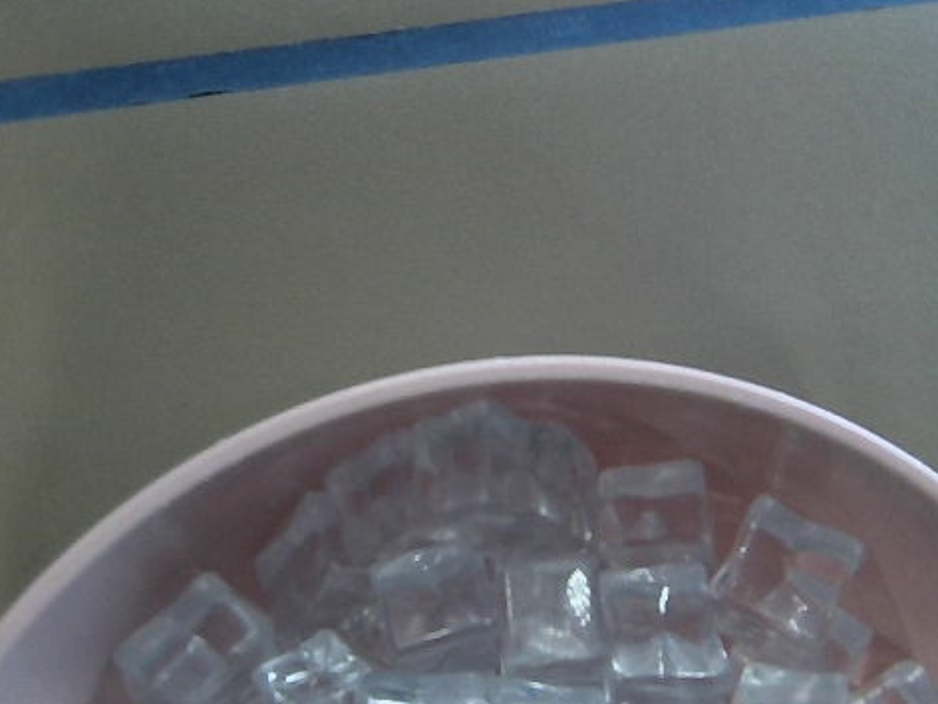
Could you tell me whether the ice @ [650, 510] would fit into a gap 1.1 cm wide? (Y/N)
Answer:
N
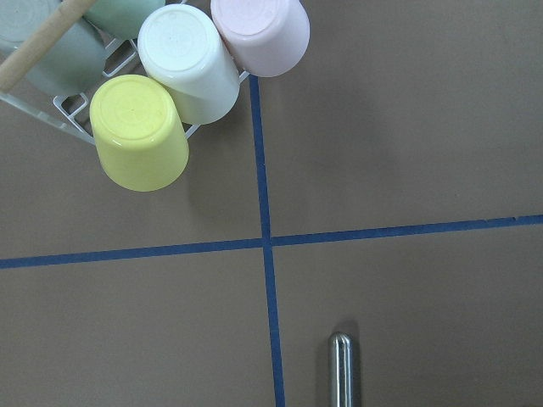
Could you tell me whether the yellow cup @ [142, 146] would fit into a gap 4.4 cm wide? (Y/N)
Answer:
N
